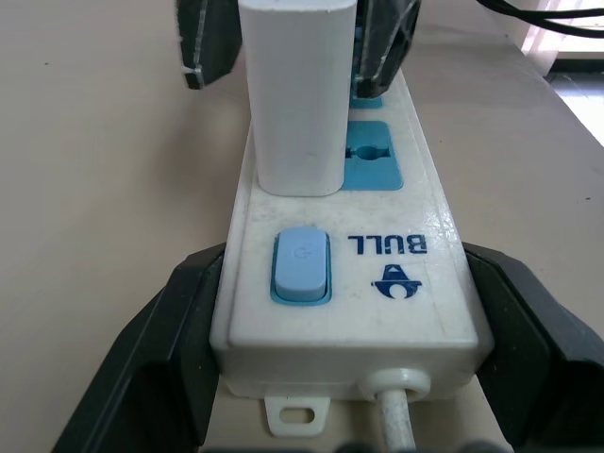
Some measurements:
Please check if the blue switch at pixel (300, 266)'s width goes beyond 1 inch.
No
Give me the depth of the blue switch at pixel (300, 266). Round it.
Approximately 0.08 metres.
